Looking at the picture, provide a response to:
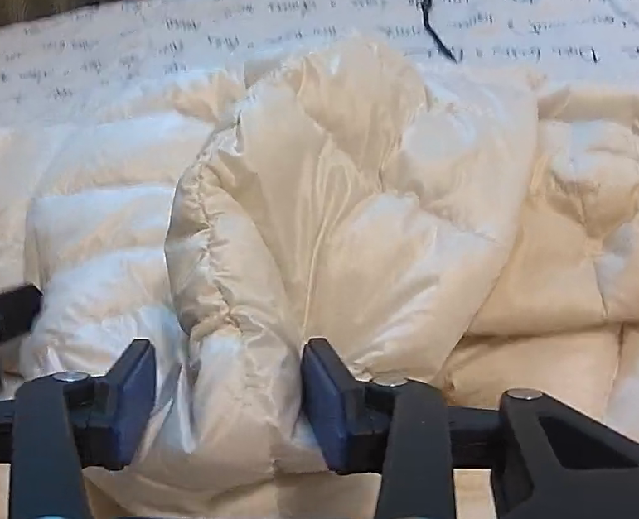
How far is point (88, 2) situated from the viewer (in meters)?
0.980

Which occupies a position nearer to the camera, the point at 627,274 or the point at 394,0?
the point at 627,274

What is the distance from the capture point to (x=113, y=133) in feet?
1.050

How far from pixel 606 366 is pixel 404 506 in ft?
0.483

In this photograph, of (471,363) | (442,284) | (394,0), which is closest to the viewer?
(442,284)

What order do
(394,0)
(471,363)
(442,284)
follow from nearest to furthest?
(442,284) → (471,363) → (394,0)

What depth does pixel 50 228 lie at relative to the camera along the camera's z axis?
270 millimetres

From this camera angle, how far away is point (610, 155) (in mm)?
214

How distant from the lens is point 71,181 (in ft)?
0.975

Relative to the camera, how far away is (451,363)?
0.199 meters

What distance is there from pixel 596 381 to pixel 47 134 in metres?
0.339

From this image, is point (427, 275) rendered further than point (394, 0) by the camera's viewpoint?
No

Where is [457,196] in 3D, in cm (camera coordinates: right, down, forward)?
(4.4, -1.9, 19.1)

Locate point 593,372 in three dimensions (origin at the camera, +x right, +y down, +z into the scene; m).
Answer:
(0.090, 0.038, 0.186)

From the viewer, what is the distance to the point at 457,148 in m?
0.204

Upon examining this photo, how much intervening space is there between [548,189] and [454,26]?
385 mm

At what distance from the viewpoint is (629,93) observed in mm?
283

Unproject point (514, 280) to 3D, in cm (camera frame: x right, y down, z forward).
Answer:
(6.4, 0.7, 19.5)

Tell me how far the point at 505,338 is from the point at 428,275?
0.158ft

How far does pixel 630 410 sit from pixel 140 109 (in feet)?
0.969

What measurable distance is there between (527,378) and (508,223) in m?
0.050

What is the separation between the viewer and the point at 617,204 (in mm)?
201

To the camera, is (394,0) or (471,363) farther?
(394,0)
